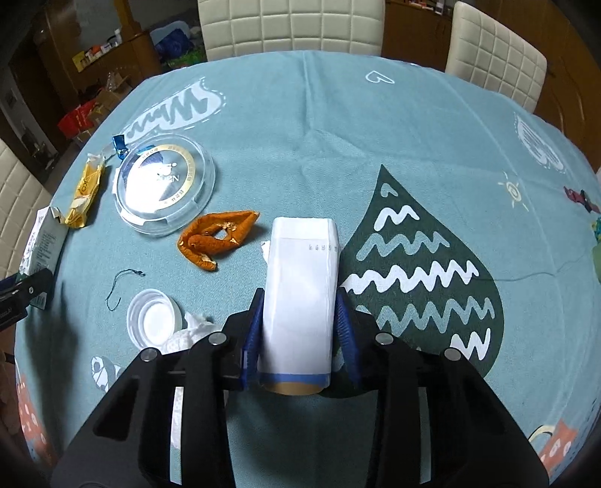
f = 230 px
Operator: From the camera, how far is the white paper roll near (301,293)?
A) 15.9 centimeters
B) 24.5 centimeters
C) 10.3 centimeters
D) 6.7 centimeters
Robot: C
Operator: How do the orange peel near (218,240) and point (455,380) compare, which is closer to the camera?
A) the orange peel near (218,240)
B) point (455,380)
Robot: B
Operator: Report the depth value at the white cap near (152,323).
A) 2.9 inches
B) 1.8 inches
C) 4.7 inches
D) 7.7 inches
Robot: C
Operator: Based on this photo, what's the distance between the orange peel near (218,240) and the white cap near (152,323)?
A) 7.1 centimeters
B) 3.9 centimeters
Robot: A
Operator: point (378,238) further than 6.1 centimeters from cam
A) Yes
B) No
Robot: A
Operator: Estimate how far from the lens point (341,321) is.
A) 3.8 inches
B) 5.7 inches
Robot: A
